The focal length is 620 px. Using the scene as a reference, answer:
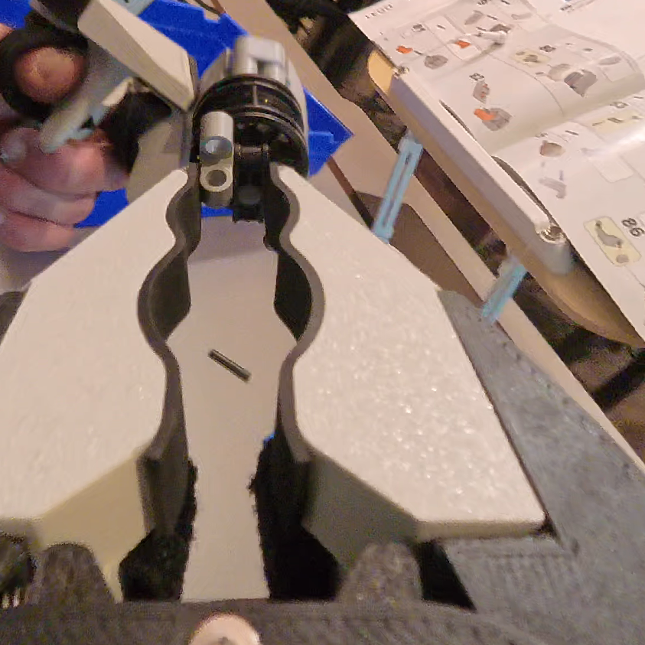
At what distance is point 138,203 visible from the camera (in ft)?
0.36

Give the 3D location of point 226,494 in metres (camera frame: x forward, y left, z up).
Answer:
(0.353, 0.056, -0.092)

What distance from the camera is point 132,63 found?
0.18 m

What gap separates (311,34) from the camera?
3.02 metres

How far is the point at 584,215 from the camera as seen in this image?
38.7cm

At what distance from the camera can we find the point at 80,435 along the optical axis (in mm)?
71

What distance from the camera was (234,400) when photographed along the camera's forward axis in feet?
1.32

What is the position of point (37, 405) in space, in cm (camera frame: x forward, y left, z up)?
(7.3, 3.5, -1.0)

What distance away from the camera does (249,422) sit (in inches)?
15.55

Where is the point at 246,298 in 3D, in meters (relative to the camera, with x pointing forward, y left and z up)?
(0.478, 0.062, 0.021)

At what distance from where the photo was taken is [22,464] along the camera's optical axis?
2.64 inches

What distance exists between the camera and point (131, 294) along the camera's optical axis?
90 mm
